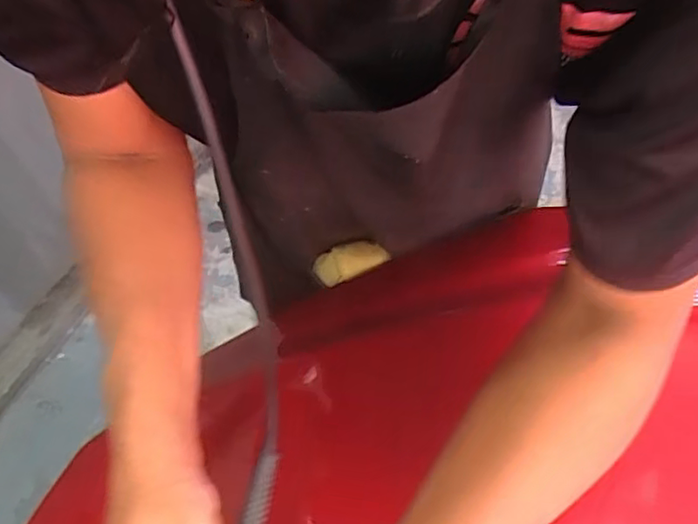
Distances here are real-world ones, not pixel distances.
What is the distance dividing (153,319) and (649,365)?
11.08 inches

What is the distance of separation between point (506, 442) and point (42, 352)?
1530 mm

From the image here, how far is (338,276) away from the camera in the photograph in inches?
26.53

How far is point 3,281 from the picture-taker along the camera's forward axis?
1392 mm

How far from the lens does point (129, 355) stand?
34.5 cm

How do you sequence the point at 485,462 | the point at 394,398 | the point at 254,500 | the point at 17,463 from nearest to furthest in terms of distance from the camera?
1. the point at 485,462
2. the point at 254,500
3. the point at 394,398
4. the point at 17,463

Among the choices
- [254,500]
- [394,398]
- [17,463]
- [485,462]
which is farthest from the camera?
[17,463]

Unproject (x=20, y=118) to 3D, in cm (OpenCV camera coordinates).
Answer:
(-68.9, -30.1, 129.1)

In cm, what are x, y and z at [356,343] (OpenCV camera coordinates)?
(0.8, 8.4, 63.2)

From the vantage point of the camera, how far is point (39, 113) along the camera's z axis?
4.360 feet

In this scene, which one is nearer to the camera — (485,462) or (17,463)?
(485,462)

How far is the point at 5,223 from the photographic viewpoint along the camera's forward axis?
1345mm

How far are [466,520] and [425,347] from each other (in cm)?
32.9

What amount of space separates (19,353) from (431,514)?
60.64 inches

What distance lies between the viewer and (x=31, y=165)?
134.9cm

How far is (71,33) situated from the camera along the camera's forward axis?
302 mm

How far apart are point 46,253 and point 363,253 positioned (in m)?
1.10

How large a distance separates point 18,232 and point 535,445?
1374mm

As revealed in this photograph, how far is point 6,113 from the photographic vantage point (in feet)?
4.13

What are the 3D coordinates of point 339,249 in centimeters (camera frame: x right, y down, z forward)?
(-1.0, -1.4, 68.6)

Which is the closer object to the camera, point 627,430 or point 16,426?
point 627,430

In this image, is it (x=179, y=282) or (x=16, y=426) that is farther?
(x=16, y=426)

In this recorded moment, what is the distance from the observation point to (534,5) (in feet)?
0.89
